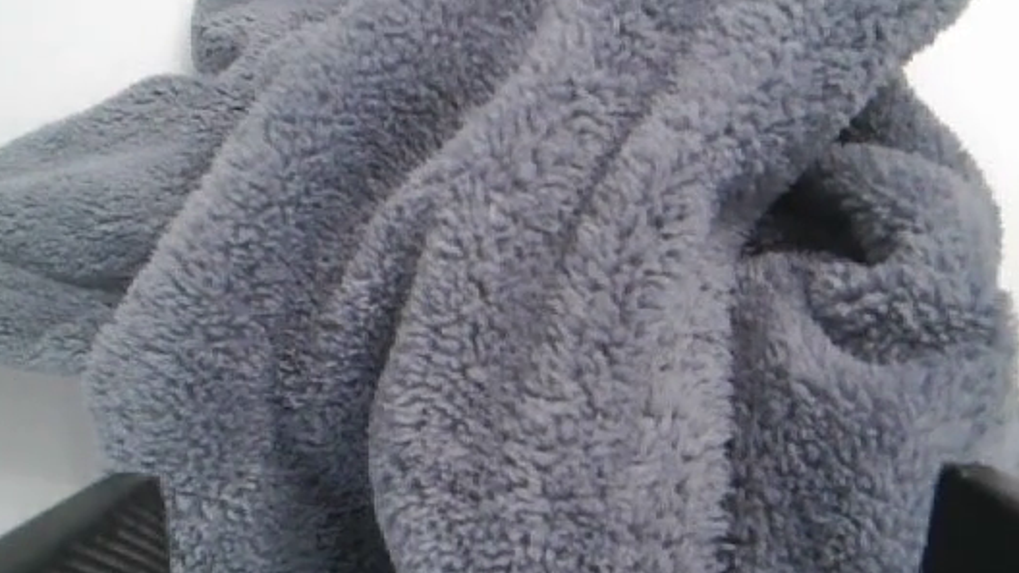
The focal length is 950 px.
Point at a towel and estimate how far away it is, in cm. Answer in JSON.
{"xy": [556, 344], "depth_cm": 14.6}
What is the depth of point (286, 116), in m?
0.168
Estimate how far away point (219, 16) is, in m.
0.251
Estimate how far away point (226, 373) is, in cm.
17.6
